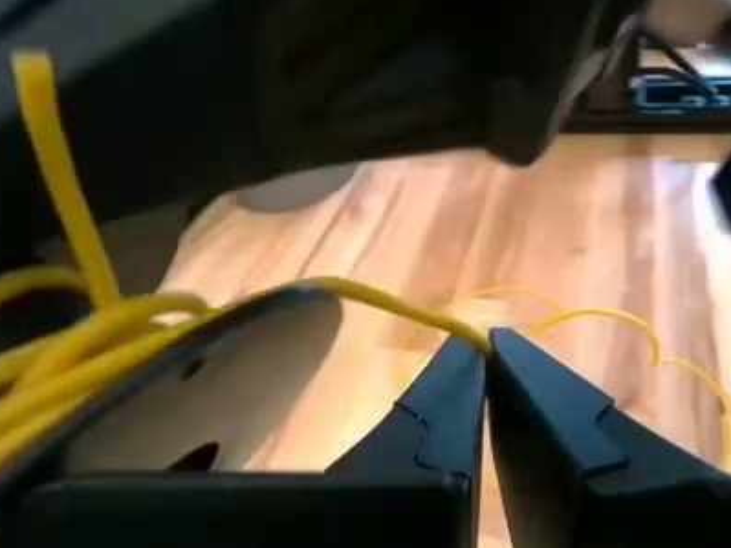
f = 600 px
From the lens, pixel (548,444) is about 6.5 cm away.
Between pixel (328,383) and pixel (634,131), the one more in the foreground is pixel (328,383).
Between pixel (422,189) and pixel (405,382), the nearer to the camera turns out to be pixel (405,382).
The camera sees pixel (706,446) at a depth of 28.9 cm.
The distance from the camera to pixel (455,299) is 41.3 cm.
